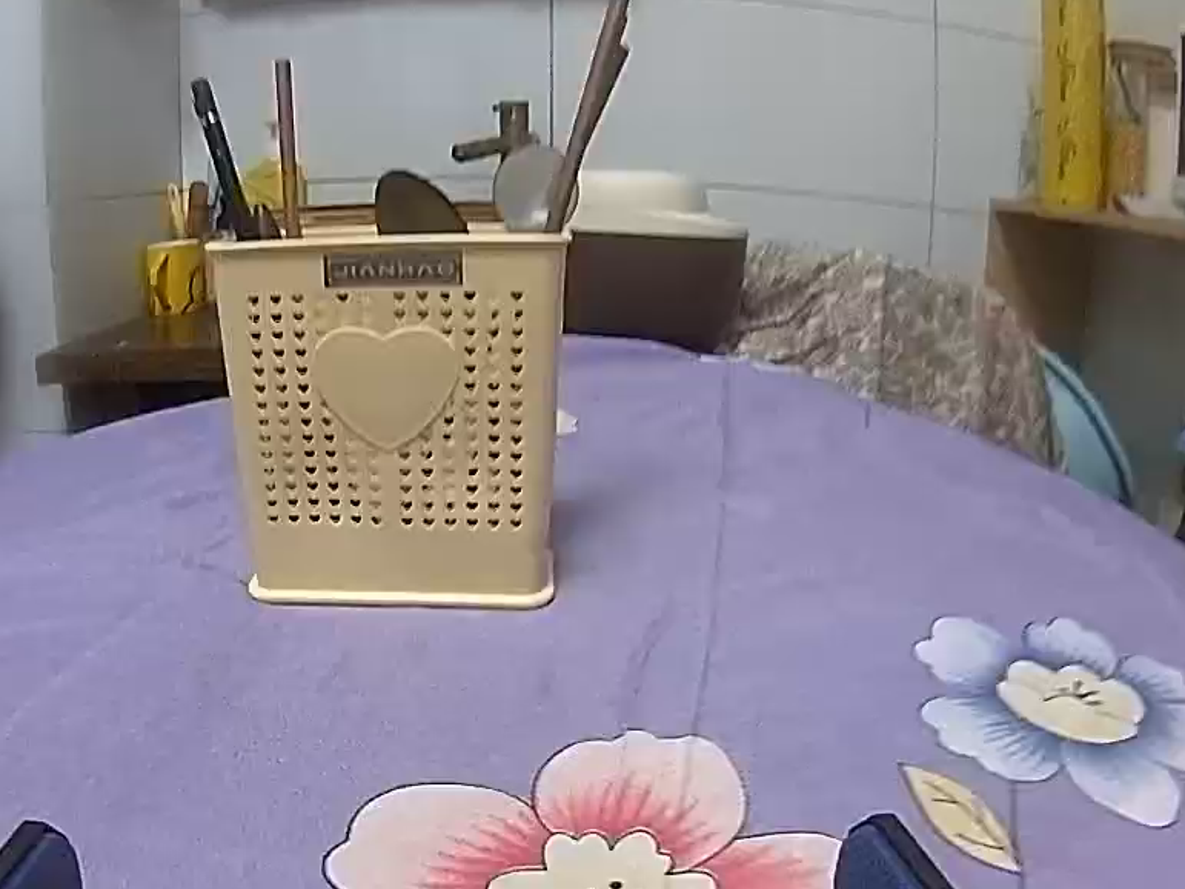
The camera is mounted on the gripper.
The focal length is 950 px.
**Is the cream perforated utensil holder at [391, 372] skinnier than 30 cm?**
Yes.

**If the camera stays put, does the cream perforated utensil holder at [391, 372] need to go right or left to end up horizontally centred?**
Right.

